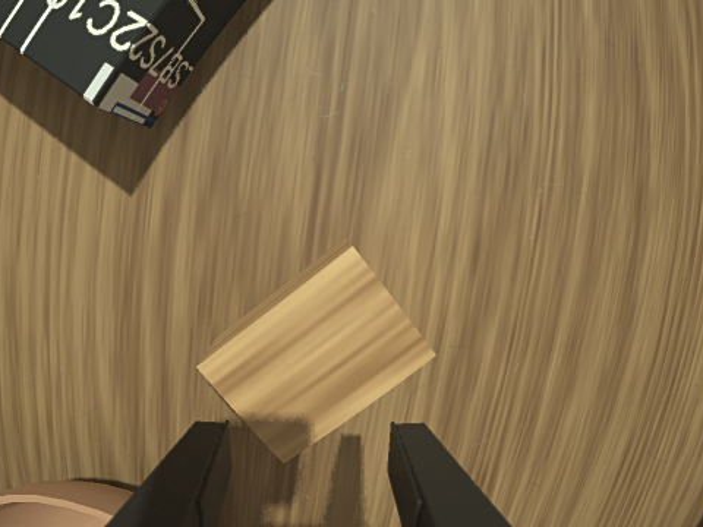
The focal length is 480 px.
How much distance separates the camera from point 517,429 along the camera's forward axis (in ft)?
0.606

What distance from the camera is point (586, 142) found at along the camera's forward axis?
0.171 m

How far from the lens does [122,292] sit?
0.543 ft

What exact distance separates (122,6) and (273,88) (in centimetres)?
6.4

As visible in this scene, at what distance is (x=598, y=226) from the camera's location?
0.577 feet

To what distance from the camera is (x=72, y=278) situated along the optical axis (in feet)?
0.536

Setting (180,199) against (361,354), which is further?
(180,199)

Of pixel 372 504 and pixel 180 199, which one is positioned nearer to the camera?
pixel 180 199

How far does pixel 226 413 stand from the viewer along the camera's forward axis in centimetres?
17.4

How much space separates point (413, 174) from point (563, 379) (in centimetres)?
10.3

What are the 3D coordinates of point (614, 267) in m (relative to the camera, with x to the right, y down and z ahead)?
(0.108, 0.001, 0.179)

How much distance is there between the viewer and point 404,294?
17.3 centimetres

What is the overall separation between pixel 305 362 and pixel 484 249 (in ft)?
0.257

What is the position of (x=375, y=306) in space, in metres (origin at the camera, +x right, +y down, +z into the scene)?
(0.007, 0.012, 0.139)

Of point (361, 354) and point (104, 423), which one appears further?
point (104, 423)

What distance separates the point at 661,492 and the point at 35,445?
305mm

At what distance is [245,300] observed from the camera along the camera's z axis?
169 millimetres
